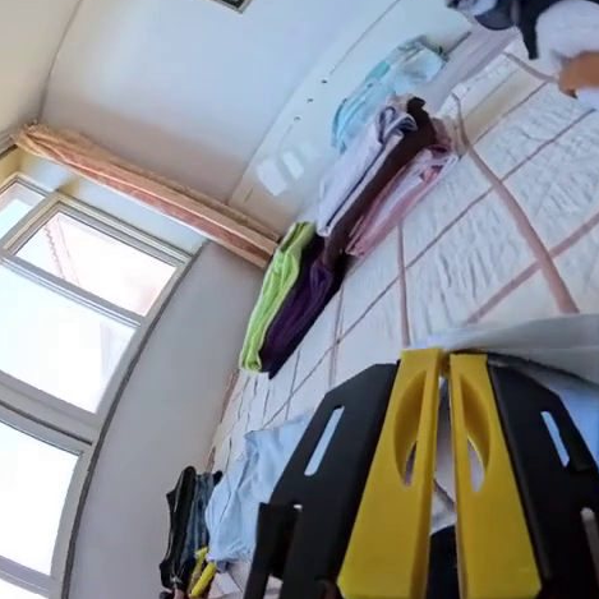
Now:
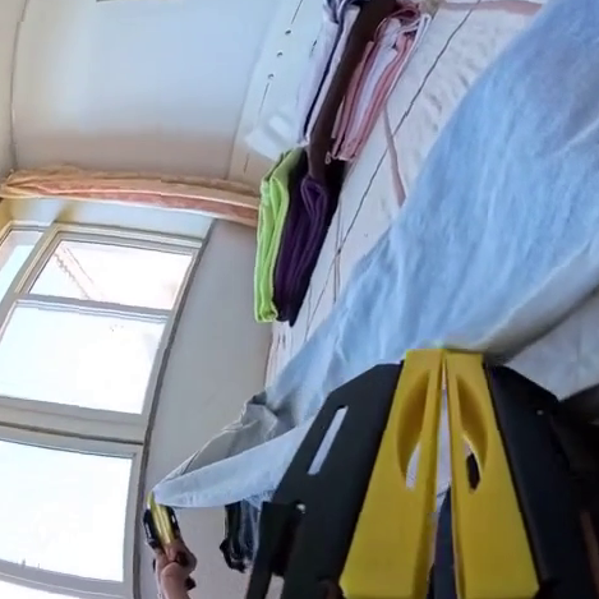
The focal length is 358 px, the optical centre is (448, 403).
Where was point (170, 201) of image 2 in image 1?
[170, 209]
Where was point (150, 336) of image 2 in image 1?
[117, 337]
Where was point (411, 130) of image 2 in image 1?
[423, 280]
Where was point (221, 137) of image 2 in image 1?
[234, 161]
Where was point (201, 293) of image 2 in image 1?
[178, 309]
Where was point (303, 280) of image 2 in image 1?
[291, 342]
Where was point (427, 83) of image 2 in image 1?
[442, 240]
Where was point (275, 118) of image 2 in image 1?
[289, 153]
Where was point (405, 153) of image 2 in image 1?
[414, 300]
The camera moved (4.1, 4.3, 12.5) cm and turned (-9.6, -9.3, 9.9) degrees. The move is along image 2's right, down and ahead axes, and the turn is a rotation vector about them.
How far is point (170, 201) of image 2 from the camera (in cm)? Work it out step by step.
Same point in image 1: (170, 209)
Lens distortion: too large to triangulate
Depth ≈ 161.6 cm
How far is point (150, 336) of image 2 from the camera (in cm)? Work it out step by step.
Same point in image 1: (117, 337)
Lens distortion: too large to triangulate
Depth ≈ 157.8 cm
